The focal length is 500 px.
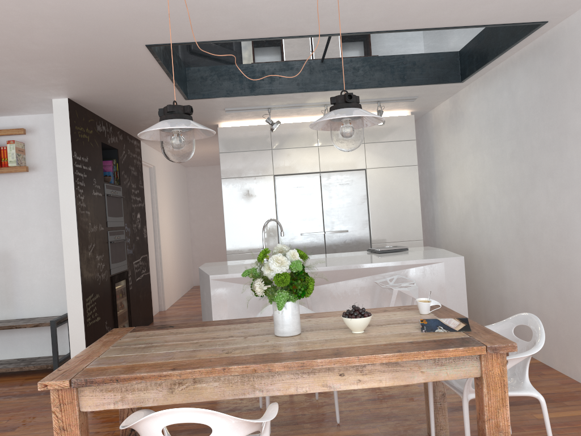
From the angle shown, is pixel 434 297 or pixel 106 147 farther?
pixel 106 147

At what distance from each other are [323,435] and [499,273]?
2.56 m

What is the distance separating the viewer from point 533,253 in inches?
159

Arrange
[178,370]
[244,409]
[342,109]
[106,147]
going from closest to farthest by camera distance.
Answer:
1. [178,370]
2. [342,109]
3. [244,409]
4. [106,147]

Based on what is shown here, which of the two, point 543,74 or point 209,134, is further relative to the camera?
point 543,74

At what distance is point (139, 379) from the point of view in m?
1.96

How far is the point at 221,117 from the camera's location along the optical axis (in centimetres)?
582

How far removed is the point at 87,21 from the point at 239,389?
87.8 inches

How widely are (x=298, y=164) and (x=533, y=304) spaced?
306cm

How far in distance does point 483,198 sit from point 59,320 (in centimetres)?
424

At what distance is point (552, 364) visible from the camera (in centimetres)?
388

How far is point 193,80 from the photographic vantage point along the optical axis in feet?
15.8

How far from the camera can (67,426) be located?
199 centimetres

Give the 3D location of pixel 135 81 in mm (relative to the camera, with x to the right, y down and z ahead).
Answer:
(-1271, -1121, 4135)

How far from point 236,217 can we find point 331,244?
3.91 ft

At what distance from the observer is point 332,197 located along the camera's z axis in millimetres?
6115

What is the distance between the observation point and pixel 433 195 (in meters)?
6.43

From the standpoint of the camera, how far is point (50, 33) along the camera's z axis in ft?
9.93

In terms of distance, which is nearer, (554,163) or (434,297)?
(554,163)

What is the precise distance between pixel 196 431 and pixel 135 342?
39.2 inches

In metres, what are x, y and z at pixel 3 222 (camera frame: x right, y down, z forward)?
(-2.86, 0.05, 5.01)

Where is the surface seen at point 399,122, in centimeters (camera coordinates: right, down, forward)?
(132, -117, 613)

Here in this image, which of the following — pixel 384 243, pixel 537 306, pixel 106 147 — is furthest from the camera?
pixel 384 243
